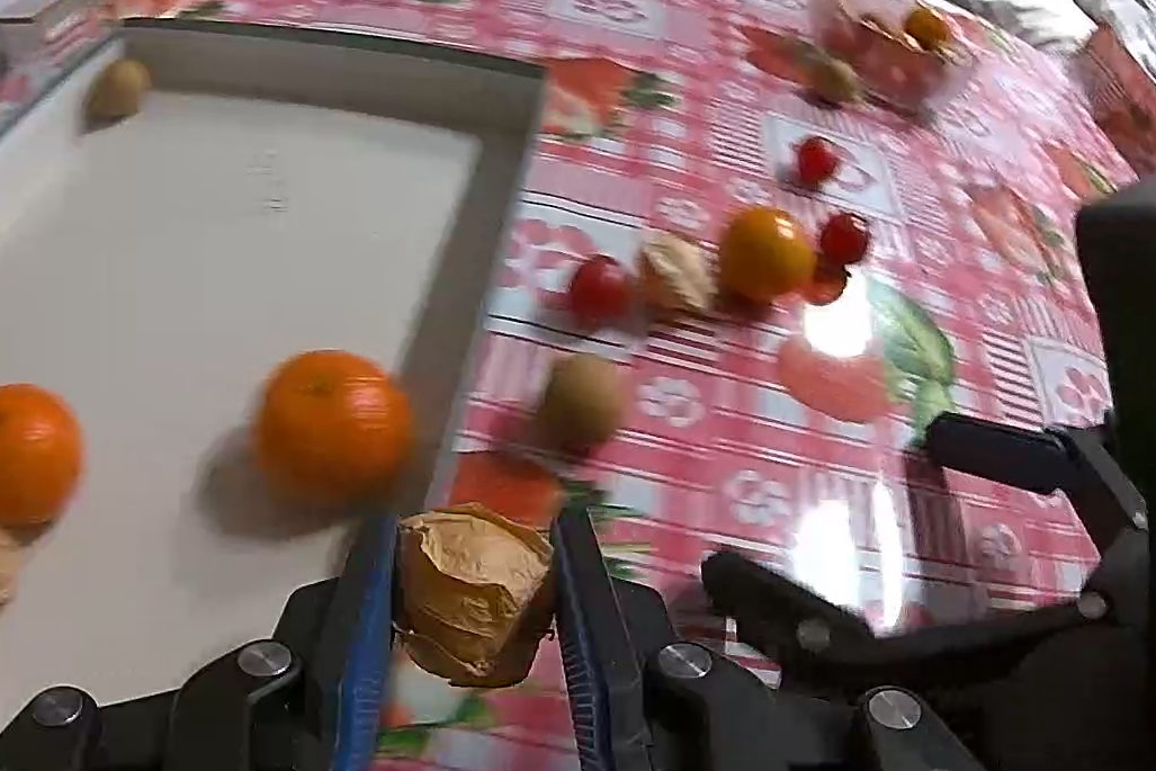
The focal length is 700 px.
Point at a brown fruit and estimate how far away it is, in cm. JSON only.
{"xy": [584, 400], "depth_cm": 18.2}
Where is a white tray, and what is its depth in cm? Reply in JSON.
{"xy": [303, 187], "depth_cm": 25.2}
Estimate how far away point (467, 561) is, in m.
0.10
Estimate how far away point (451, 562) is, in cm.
10.0
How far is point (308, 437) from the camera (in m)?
0.15
